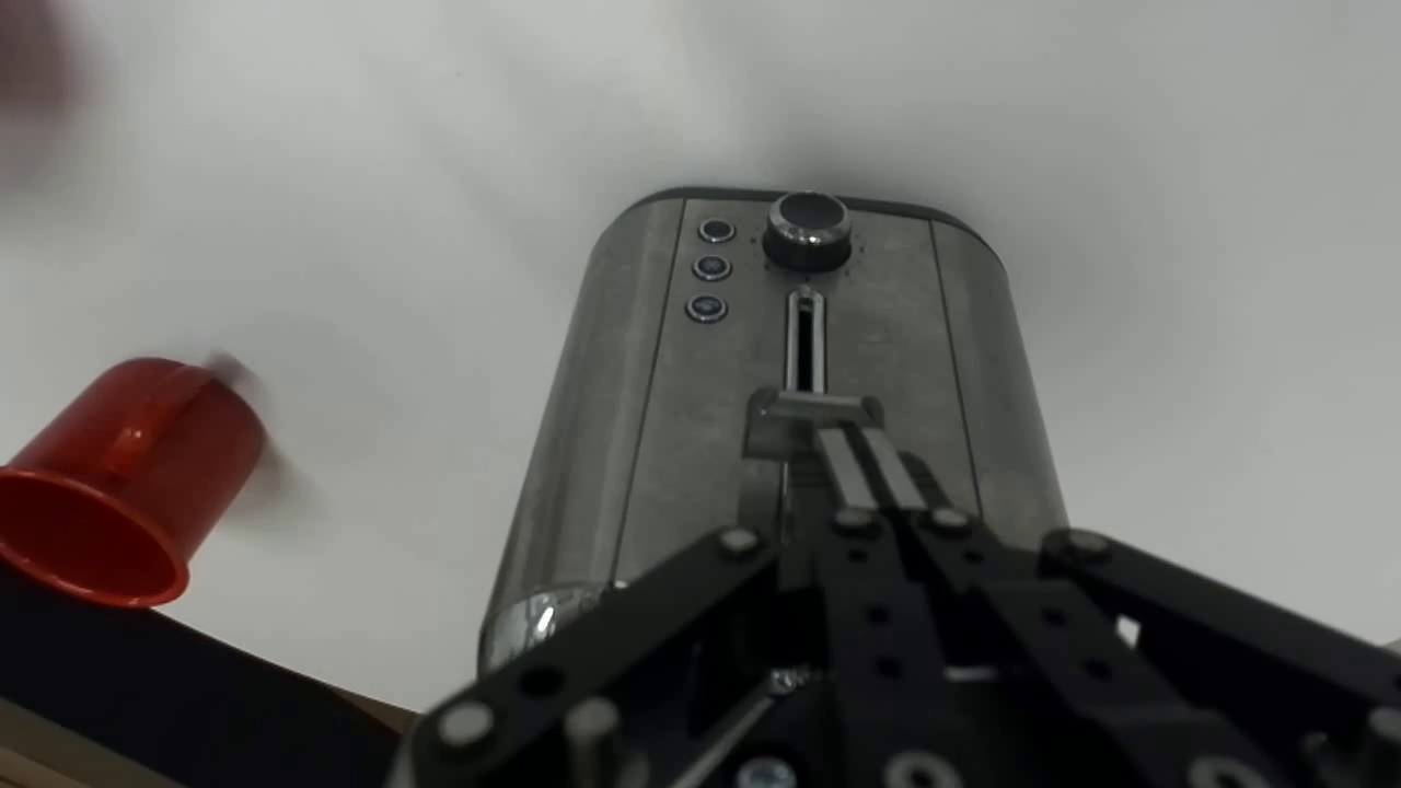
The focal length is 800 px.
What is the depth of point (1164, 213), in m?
0.277
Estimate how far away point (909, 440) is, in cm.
19.4
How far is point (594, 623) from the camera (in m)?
0.102
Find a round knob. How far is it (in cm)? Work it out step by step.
Pixel: (809, 232)
Edge pixels: (766, 232), (850, 232)
Size in the image = 850 - 766 = 84 px
True size ≈ 2.5 cm
Distance from the camera = focal length · true size / size in the image = 800 · 2.5 / 84 = 23.8 cm
